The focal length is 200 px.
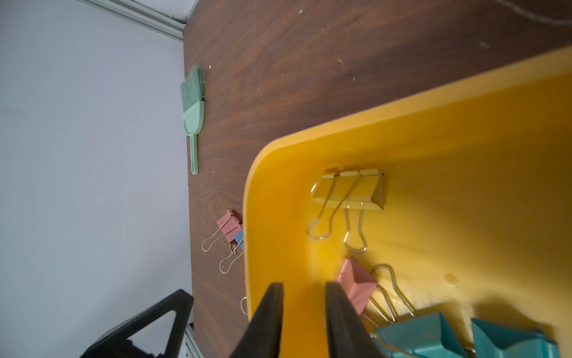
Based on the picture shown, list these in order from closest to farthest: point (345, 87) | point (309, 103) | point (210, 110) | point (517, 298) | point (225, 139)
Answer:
point (517, 298)
point (345, 87)
point (309, 103)
point (225, 139)
point (210, 110)

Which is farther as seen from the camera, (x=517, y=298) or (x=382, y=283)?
(x=382, y=283)

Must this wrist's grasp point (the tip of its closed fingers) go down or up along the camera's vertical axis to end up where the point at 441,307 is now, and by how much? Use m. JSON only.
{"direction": "down", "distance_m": 0.018}

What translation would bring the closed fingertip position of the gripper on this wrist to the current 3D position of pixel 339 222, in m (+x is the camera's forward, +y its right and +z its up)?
(0.071, 0.035, 0.019)

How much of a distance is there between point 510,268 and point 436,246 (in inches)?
1.21

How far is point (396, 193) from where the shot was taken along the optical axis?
0.13 meters

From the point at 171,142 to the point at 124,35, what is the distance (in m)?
0.23

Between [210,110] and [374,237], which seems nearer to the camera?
[374,237]

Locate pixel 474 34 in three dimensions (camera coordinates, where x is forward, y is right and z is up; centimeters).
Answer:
(10.7, 9.5, 7.3)

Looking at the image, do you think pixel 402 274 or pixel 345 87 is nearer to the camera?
pixel 402 274

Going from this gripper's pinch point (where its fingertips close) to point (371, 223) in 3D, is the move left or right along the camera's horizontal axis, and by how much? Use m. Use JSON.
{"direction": "right", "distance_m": 0.054}

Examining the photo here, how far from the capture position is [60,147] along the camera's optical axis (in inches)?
14.95

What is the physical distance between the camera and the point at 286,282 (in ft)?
0.56

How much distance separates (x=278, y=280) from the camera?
166 mm

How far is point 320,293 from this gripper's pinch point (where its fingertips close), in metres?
0.10

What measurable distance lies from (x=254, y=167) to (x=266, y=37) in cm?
18.0

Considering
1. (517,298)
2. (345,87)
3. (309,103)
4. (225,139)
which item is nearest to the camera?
(517,298)

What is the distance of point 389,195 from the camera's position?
137 mm

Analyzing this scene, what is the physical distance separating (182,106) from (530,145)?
59.6cm

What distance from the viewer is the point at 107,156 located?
422 millimetres

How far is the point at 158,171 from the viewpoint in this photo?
0.48 metres

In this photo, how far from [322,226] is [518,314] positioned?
11.9cm

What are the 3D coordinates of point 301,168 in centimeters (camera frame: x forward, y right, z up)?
(16.1, 0.5, 0.9)

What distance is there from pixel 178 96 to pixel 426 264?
588mm

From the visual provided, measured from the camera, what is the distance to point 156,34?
0.47m

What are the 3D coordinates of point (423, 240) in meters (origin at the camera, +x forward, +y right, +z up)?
(0.123, 0.078, -0.034)

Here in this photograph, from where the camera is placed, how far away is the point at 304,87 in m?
0.20
